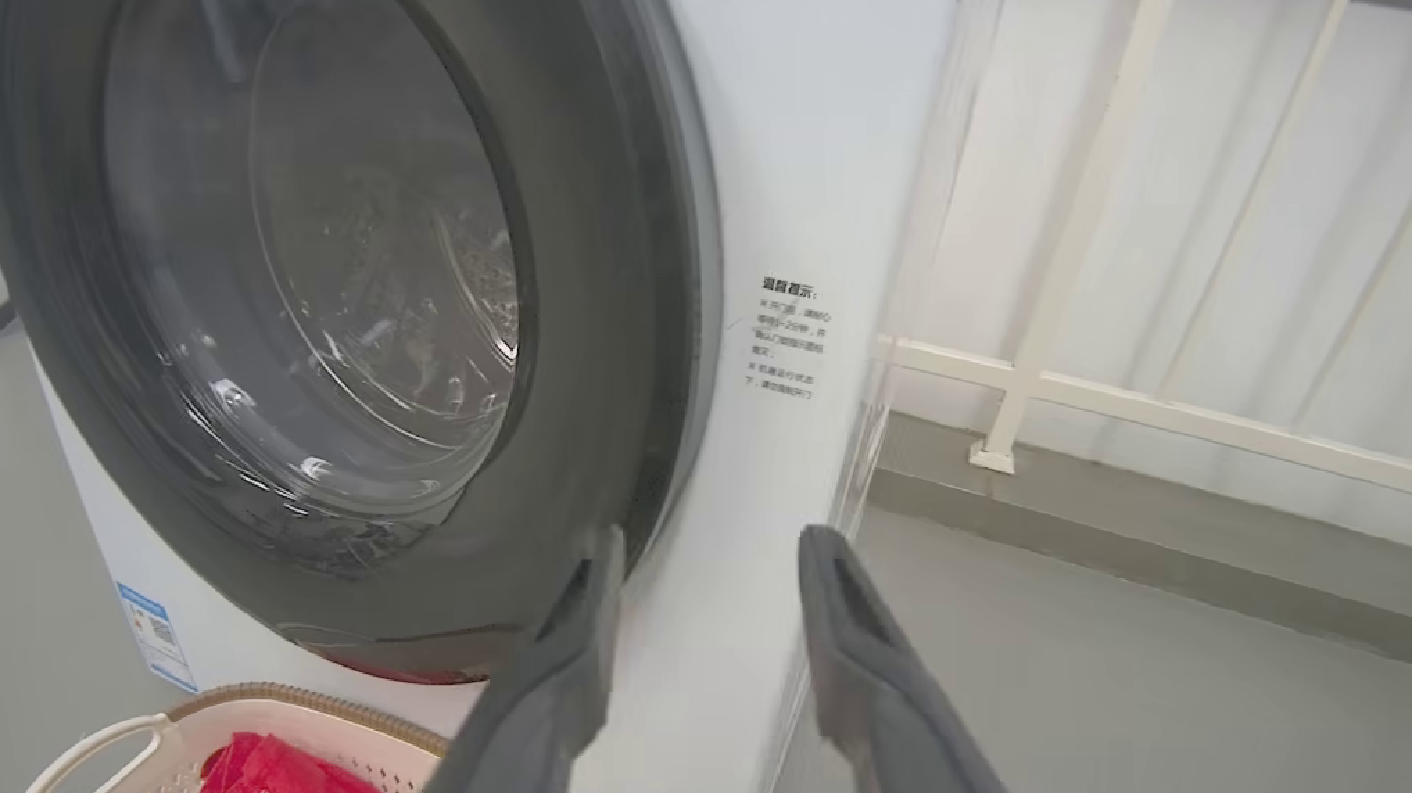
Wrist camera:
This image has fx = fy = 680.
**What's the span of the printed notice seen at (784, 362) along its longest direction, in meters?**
0.047

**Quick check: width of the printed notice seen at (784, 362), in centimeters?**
3.0

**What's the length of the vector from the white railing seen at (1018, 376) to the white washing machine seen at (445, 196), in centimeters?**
100.1

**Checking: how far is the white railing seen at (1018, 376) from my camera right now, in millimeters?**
1097

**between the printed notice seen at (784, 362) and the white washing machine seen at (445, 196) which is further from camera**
white washing machine

